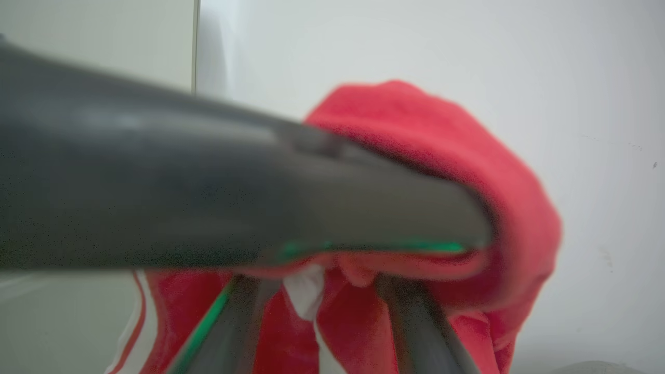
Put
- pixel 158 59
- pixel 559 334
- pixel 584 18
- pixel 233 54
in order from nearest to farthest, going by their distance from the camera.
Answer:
pixel 584 18, pixel 559 334, pixel 158 59, pixel 233 54

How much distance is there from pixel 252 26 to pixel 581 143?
2.762 feet

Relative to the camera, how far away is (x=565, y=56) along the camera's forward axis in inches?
15.03

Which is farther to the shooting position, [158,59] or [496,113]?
[158,59]

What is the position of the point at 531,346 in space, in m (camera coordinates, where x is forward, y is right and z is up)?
(0.520, 0.425, -0.298)

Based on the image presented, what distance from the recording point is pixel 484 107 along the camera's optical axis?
46.5cm

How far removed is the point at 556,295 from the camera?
472 millimetres

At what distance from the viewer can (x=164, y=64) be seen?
0.588 m

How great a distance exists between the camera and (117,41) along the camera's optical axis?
1.624 feet

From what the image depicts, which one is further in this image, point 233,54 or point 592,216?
point 233,54

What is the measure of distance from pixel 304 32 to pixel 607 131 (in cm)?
65.7

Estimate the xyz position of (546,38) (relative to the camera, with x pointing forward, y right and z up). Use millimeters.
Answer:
(390, 348, 272)

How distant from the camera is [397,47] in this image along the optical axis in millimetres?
528

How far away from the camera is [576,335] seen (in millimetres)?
465

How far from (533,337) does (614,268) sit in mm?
209

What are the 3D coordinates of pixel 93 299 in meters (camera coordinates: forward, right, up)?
(0.606, -0.588, -0.230)

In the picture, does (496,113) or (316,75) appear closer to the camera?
(496,113)

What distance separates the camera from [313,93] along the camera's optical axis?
2.220 feet

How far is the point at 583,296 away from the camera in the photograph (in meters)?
0.445

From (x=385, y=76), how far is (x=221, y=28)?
2.020 ft

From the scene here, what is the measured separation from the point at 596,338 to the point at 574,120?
0.407 meters

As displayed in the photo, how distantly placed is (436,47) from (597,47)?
249mm

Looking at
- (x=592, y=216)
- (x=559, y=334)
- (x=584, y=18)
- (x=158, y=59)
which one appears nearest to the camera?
(x=584, y=18)
